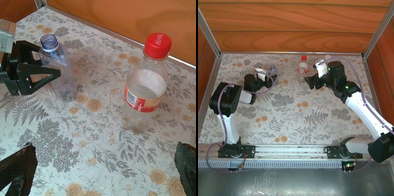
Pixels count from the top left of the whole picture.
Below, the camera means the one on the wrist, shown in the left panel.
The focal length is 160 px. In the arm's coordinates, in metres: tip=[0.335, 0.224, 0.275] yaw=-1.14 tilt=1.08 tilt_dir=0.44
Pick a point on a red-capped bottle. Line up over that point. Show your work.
Red-capped bottle: pixel (143, 89)
Going straight down, the gripper lands at: (109, 192)
Gap right in the image: about 0.054 m
Gap up in the image: about 0.116 m
Image right, in the arm's axes = (cos(yaw), sin(yaw)) = (cos(-1.14), sin(-1.14)) = (0.418, -0.909)
Image up, in the arm's axes = (-sin(yaw), cos(yaw)) = (0.909, 0.418)
Move = gap right * image right + gap up * image up = 0.054 * (0.418, -0.909) + 0.116 * (0.909, 0.418) = (0.128, -0.001) m
Goal = tip + move = (0.335, 0.224) + (0.128, -0.001) = (0.463, 0.223) m
Distance to move = sqrt(0.128^2 + (-0.001)^2) = 0.128 m
Already lined up (within 0.02 m)? 0.128 >= 0.02, so no
